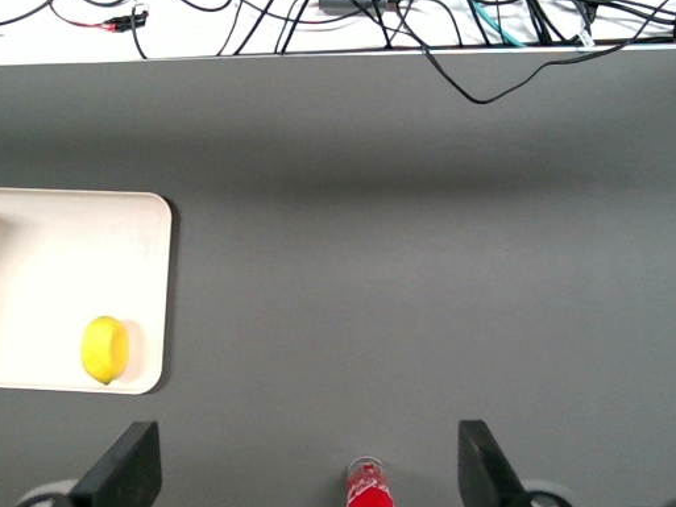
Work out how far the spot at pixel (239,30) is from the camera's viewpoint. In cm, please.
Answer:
Approximately 71.0cm.
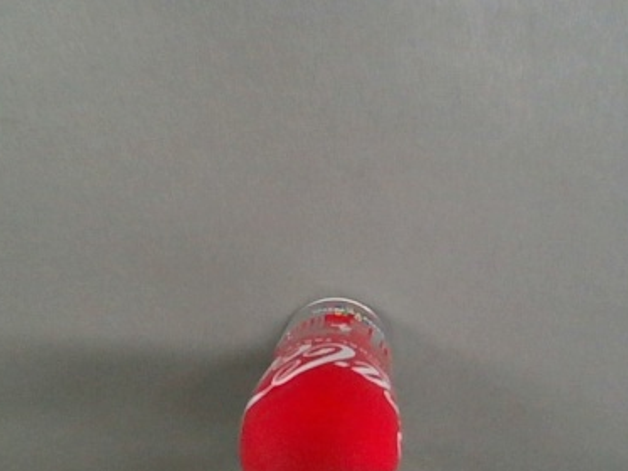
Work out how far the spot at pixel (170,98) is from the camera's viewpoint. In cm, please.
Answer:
Approximately 30.0cm.
